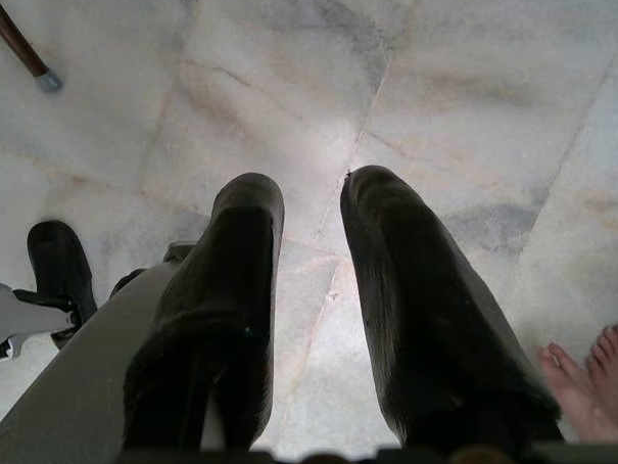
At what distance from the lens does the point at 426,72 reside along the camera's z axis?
2.043ft

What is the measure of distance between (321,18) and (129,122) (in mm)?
322

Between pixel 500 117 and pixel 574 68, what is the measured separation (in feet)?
0.446

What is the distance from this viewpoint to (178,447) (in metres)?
0.062

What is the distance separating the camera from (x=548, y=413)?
66mm

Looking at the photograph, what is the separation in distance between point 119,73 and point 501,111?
0.579 m

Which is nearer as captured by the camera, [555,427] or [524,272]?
[555,427]

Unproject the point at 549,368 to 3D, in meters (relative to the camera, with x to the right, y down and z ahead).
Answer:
(0.390, 0.222, 0.679)

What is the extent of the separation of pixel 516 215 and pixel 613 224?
16.8cm

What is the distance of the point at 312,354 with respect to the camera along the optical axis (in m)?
0.656

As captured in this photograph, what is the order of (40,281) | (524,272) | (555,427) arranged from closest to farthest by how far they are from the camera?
(555,427) < (40,281) < (524,272)

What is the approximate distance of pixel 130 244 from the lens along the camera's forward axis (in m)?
0.604

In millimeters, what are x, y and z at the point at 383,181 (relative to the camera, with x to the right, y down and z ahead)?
(15, -10, 83)

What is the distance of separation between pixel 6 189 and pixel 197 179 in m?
0.264

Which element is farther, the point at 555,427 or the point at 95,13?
the point at 95,13

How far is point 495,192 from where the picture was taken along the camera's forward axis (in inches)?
25.98

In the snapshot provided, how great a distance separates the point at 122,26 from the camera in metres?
0.574

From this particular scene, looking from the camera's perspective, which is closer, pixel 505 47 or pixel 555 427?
pixel 555 427

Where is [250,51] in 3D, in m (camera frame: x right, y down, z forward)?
(-0.083, -0.258, 0.586)

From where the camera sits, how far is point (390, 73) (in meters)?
0.619

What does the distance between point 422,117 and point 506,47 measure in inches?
6.41

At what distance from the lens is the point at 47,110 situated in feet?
1.939

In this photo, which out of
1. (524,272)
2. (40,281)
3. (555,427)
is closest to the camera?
(555,427)
